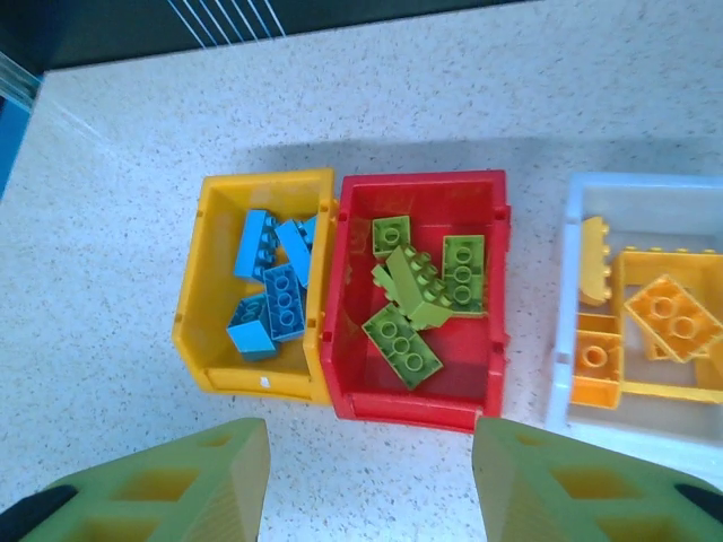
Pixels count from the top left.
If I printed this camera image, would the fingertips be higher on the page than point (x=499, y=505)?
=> yes
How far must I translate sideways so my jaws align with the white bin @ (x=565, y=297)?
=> 12.2 centimeters right
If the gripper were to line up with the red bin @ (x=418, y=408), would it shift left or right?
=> right
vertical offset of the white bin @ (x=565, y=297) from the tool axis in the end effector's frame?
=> 6.0 centimeters down
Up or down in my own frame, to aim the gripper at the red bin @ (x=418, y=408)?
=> down
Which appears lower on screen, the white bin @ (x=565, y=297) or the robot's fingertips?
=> the robot's fingertips
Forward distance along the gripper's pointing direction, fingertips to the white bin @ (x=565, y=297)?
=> 16.9 centimeters
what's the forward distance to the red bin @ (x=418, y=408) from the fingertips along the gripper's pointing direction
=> 17.0 centimeters
